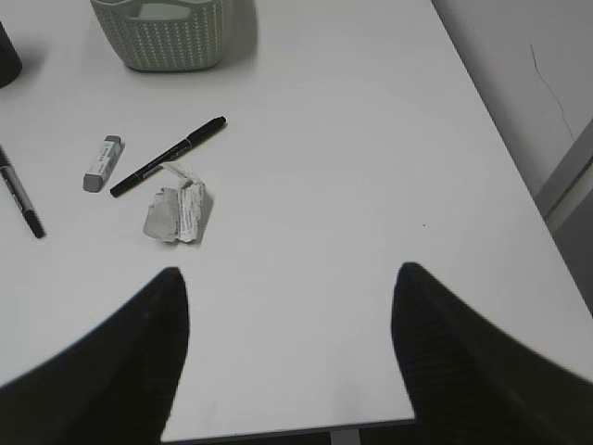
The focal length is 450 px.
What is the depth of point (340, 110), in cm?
49.7
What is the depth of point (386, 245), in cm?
39.3
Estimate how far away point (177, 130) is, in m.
0.47
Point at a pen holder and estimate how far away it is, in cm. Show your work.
Location: (155, 34)
Edges: (106, 35), (228, 35)
Size in pixels = 228 − 106 = 122 px
Physical size ≈ 12.9 cm
Distance from the camera = focal length × physical size ÷ size in pixels = 450 × 12.9 ÷ 122 = 47.6 cm
